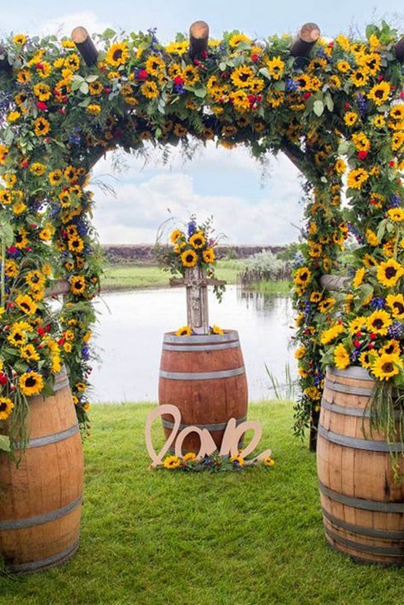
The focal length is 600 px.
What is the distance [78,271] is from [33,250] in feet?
2.79

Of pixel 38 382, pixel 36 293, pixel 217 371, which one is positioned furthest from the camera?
pixel 217 371

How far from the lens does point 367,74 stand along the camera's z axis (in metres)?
3.35

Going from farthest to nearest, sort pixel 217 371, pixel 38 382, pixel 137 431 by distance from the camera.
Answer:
pixel 137 431
pixel 217 371
pixel 38 382

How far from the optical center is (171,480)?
377cm

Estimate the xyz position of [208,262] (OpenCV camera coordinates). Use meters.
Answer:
(0.04, -0.28, 4.25)

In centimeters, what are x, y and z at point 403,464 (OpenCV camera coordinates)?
(83, 67, 250)

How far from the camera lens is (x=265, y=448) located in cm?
450

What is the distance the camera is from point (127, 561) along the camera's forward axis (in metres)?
2.76

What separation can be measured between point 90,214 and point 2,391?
6.31 feet

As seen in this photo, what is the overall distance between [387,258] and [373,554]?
1.36 meters

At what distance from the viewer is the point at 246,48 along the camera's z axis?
3.45 meters

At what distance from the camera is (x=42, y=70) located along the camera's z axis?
3.47m

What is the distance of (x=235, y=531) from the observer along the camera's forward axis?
3033 millimetres

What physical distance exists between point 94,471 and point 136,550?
49.8 inches

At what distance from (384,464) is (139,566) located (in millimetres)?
1167

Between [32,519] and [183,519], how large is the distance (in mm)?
947

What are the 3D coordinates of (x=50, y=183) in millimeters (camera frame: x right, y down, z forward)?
(-950, -746, 3781)

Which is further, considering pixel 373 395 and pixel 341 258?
pixel 341 258

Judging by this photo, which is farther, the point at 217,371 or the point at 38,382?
the point at 217,371

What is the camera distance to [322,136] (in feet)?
13.0

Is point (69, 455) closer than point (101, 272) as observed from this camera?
Yes

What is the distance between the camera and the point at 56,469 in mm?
2557
